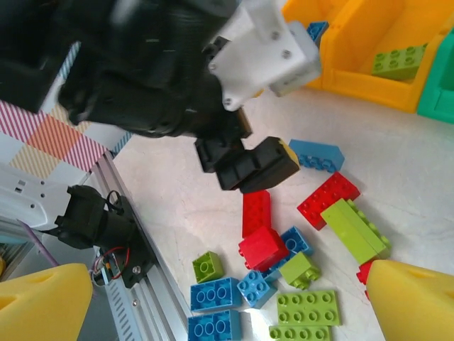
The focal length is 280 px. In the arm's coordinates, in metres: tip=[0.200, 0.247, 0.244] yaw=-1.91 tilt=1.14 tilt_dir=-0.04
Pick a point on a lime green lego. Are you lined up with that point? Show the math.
Lime green lego: at (309, 308)
Going straight down, the gripper lands at: (364, 327)
Gap right in the picture ≈ -0.046 m
Gap up in the picture ≈ 0.019 m
Picture right, in the arm's axes = (cos(yaw), sin(yaw)) = (cos(-1.91), sin(-1.91)) = (-0.333, -0.943)
Picture up, in the arm's axes = (-sin(yaw), cos(yaw)) = (0.943, -0.333)
Move = gap right × picture right + gap up × picture up = -0.046 × (-0.333, -0.943) + 0.019 × (0.943, -0.333) = (0.033, 0.037) m
New position = tip + move = (0.200, 0.247) + (0.033, 0.037) = (0.233, 0.284) m
Distance to move = √(0.033² + 0.037²) = 0.050 m
Lined up (within 0.02 m)? 0.050 ≥ 0.02, so no
